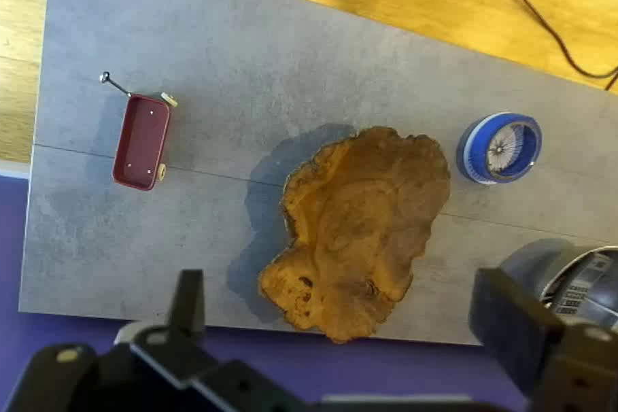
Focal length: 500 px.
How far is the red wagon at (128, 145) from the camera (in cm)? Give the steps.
Actual size: about 10.3 cm
Endpoints: (121, 184), (138, 94)
Apparent size = sqrt((138 - 121)^2 + (184 - 94)^2) = 92 px
Depth = focal length * actual size / apparent size = 500 * 10.3 / 92 = 56.0 cm
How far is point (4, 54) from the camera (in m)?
1.158
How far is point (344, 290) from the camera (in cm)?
72.7
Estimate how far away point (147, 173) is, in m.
0.572
